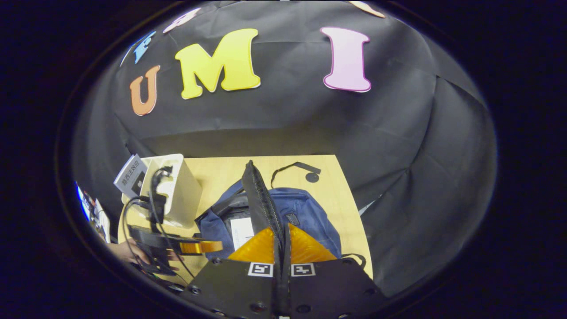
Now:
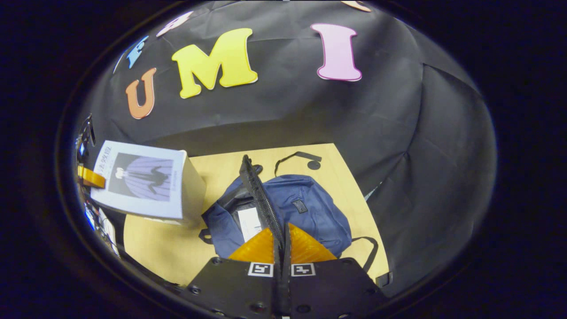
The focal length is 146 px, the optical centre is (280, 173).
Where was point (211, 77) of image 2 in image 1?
[213, 79]
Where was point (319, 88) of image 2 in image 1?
[324, 98]
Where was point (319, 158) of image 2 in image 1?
[318, 171]
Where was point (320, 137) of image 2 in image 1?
[321, 148]
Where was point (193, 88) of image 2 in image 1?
[195, 90]
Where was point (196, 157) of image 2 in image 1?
[194, 158]
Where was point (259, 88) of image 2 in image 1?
[261, 94]
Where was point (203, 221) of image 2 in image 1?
[196, 225]
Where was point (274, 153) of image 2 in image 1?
[272, 161]
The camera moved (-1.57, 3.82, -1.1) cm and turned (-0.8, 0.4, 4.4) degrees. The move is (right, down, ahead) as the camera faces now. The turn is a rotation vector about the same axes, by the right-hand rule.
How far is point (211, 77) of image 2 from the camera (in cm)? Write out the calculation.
Match in image 1: (213, 79)
Lens distortion: too large to triangulate
Estimated depth ≈ 39.5 cm
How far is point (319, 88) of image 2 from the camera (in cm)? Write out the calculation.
Match in image 1: (324, 98)
Lens distortion: too large to triangulate
Estimated depth ≈ 43.3 cm
